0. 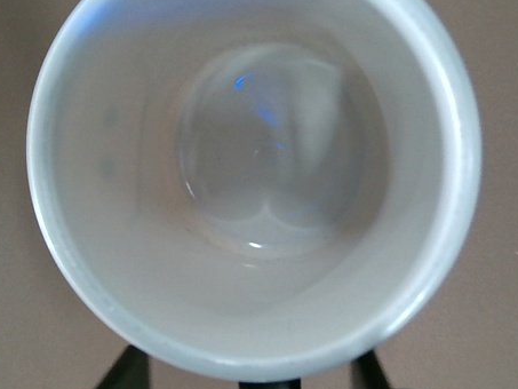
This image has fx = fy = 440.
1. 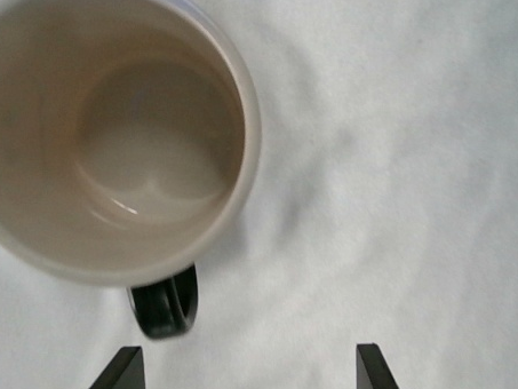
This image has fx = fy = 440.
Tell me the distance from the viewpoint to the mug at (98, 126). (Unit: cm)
~21.6 cm.
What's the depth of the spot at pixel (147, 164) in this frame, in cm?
~21.8 cm.
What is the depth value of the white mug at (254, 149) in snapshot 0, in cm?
~17.6 cm.
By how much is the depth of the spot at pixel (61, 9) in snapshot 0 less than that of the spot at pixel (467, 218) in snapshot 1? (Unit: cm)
5.1 cm.
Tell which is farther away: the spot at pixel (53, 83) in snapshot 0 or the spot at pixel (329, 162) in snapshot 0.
The spot at pixel (329, 162) in snapshot 0.
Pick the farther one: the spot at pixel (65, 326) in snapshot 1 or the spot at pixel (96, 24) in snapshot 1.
The spot at pixel (65, 326) in snapshot 1.
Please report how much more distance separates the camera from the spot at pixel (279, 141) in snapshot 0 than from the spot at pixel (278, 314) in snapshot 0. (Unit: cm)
~6.3 cm.
